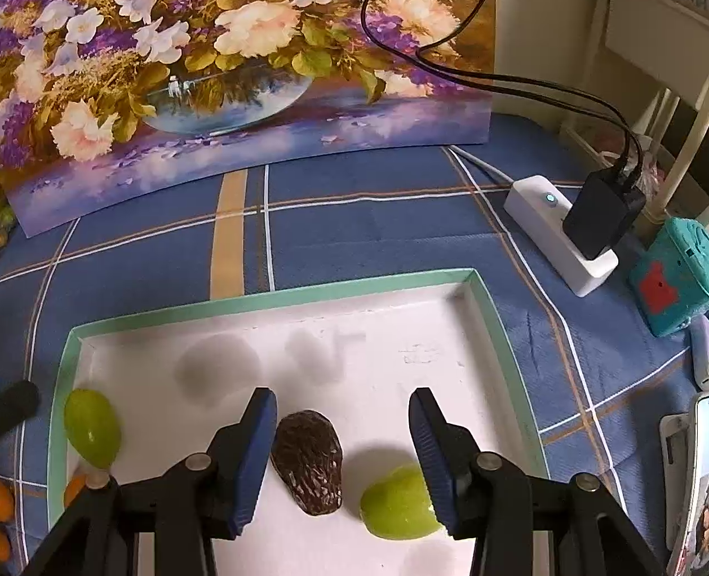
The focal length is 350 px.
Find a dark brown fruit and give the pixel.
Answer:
(308, 461)

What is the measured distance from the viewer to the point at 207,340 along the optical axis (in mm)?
217

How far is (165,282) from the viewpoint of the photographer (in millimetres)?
243

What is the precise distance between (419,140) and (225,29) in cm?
23.1

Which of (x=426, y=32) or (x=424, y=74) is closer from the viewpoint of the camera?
(x=426, y=32)

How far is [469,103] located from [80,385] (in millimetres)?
446

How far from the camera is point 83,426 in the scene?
148mm

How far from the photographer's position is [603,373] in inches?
7.97

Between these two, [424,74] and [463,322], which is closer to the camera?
[463,322]

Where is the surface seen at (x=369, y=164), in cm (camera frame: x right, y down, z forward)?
(1.6, -12.5, 33.3)

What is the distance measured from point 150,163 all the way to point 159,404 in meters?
0.249

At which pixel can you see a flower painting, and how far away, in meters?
(228,61), 0.254 meters

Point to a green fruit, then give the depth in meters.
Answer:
(91, 428), 0.150 meters

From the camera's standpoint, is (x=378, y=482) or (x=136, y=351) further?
(x=136, y=351)

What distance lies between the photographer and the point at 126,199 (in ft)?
1.029

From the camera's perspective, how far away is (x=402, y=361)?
0.211 m

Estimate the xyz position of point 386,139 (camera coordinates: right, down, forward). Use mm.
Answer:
(35, -158, 343)

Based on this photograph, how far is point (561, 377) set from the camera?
0.204m

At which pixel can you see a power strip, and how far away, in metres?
(561, 243), 0.248 metres

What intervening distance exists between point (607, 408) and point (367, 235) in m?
0.230

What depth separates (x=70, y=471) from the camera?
0.483ft
